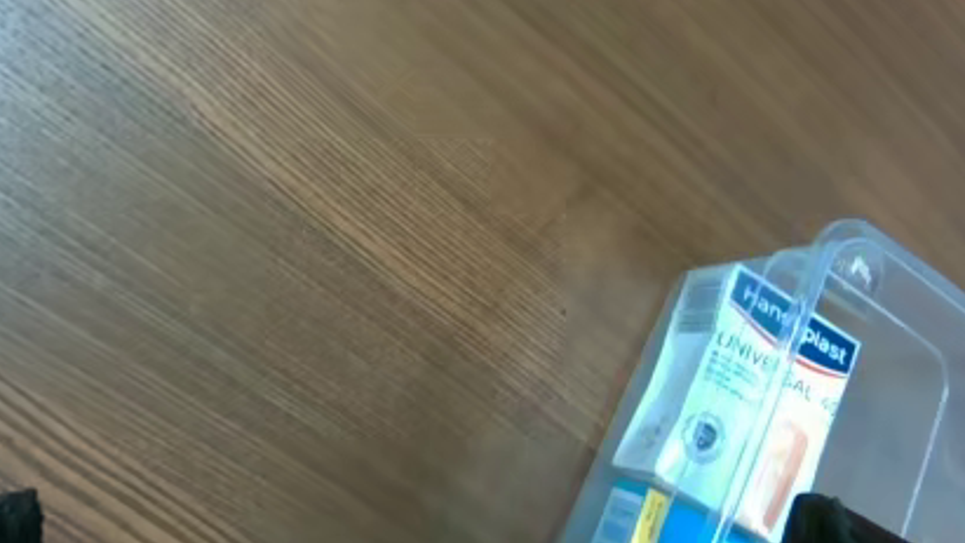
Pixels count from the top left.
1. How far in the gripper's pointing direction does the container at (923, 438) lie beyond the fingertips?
Close to 7.6 inches.
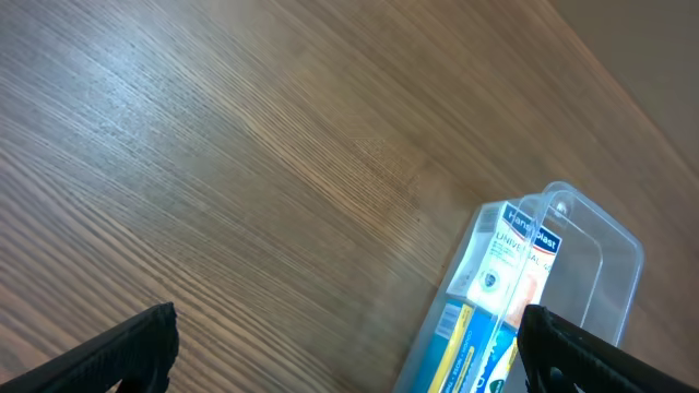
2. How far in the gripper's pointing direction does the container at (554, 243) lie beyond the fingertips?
Close to 9.1 inches.
